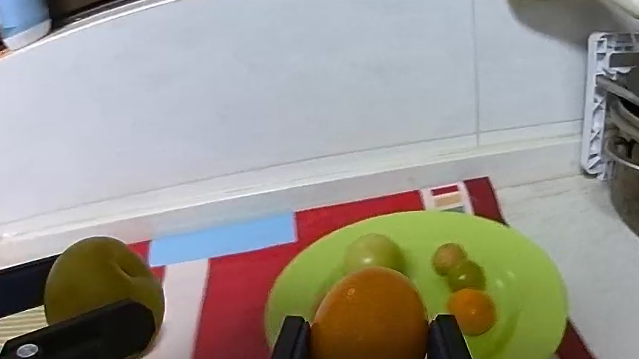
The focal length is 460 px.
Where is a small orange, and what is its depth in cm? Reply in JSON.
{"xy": [368, 345], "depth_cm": 10.7}
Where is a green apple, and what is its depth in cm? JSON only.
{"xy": [96, 272], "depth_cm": 13.7}
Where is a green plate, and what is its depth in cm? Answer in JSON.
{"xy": [529, 292], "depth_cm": 32.2}
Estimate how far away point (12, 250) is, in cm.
43.0
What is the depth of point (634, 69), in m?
0.394
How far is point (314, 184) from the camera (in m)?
0.449
